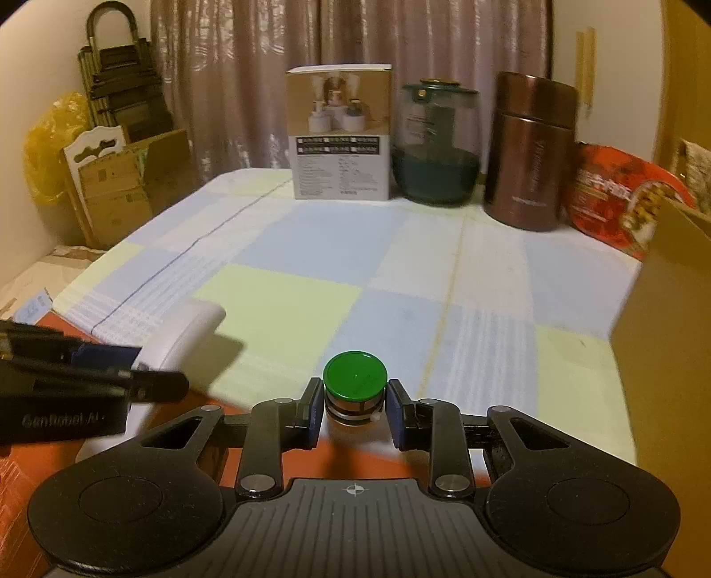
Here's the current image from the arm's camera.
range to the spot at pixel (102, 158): 81.2 cm
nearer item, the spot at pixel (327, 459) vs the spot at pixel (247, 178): the spot at pixel (327, 459)
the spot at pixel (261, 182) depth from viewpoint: 51.5 cm
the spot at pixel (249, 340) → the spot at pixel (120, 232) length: 107.6 cm
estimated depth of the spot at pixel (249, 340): 23.7 cm
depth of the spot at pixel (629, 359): 17.9 cm
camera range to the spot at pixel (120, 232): 95.1 cm
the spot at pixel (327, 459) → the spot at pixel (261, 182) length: 47.5 cm
